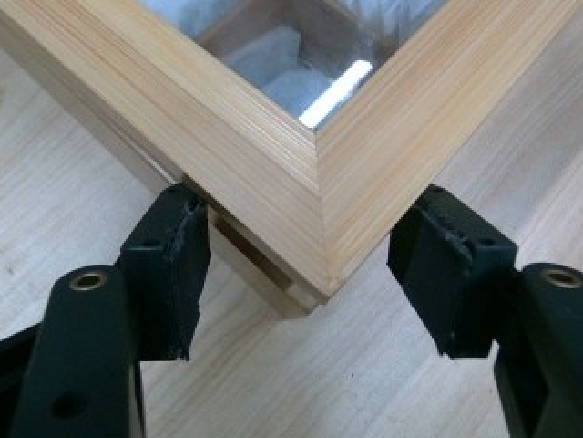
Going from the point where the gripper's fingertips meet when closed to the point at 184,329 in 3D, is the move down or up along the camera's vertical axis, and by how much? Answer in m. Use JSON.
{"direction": "down", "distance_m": 0.028}

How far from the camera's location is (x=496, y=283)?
0.078 meters

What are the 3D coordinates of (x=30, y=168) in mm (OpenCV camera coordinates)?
(-124, -24, 181)

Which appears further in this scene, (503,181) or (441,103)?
(503,181)

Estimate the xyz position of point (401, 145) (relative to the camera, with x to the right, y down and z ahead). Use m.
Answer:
(0.026, -0.017, 0.094)

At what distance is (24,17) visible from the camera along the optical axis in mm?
98

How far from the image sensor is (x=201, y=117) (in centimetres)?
9.3

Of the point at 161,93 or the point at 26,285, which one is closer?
the point at 161,93

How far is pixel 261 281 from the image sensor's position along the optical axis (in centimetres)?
17.1

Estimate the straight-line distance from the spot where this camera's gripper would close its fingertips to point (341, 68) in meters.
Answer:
0.058

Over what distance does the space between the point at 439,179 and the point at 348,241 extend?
127 mm

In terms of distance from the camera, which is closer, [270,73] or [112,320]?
[112,320]

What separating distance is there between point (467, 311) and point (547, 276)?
15 millimetres

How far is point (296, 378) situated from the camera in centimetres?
16.8

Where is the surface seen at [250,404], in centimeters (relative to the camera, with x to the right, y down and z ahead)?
(-1.7, 7.7, 16.3)

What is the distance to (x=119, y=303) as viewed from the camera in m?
0.065

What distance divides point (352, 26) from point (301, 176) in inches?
2.61

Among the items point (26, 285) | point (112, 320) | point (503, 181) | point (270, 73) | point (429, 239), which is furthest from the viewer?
point (503, 181)

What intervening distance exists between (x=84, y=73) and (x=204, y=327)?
4.42 inches

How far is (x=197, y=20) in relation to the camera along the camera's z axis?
0.128 meters

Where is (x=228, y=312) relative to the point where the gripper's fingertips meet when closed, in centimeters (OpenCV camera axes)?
(-2.8, 4.6, 6.4)

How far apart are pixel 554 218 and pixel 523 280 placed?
15.3cm

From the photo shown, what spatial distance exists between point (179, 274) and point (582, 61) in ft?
0.832

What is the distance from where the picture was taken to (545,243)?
19.4cm

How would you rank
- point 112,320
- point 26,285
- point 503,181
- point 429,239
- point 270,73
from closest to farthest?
point 112,320 → point 429,239 → point 270,73 → point 26,285 → point 503,181

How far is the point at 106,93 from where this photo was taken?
3.68 inches

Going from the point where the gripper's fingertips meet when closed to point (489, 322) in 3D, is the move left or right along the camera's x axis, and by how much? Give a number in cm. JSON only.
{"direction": "right", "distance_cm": 3.9}
